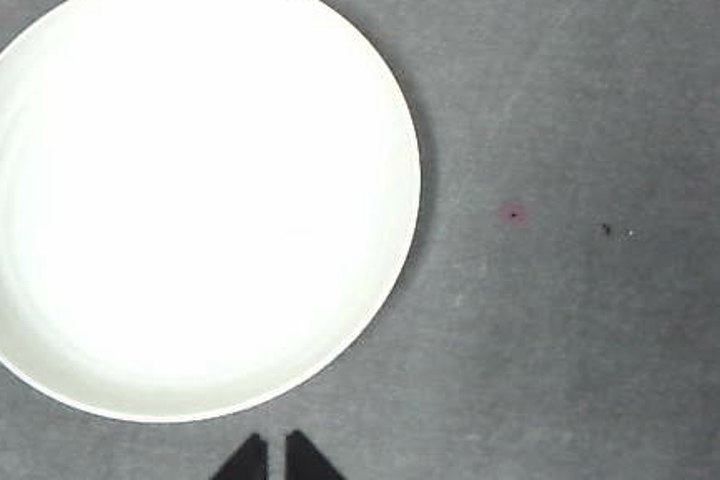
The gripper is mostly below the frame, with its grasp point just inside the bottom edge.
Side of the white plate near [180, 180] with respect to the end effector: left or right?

Left.

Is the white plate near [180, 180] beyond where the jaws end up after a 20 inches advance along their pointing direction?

No.

